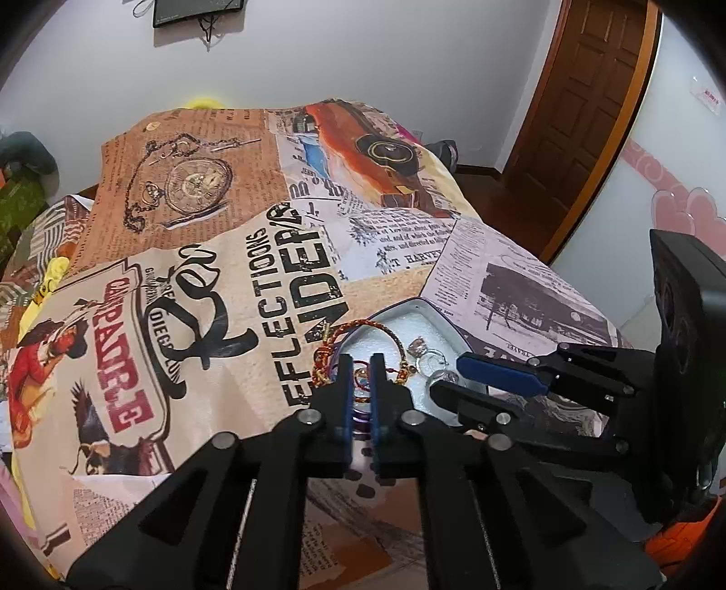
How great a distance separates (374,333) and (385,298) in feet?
0.195

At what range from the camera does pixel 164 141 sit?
0.382m

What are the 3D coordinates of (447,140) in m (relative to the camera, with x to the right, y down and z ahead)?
(0.508, -0.919, 1.450)

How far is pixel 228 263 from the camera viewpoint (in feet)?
0.778

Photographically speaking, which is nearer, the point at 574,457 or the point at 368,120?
the point at 574,457

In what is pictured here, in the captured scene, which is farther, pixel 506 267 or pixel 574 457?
pixel 506 267

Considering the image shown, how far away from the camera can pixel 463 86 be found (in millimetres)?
1282

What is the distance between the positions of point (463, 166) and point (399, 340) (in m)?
2.051

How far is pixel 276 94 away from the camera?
1.031 m

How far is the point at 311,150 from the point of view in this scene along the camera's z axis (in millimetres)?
528

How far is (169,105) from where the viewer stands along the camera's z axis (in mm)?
817

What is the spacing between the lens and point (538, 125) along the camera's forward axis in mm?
1410

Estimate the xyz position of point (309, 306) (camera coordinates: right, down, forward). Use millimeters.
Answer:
(-43, 11, 221)

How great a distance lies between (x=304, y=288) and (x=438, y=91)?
1.660 meters

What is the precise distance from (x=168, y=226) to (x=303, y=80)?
1131mm

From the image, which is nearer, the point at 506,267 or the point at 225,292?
the point at 225,292

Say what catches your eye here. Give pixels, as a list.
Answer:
- wooden door (586,104)

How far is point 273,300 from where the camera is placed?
0.214 meters
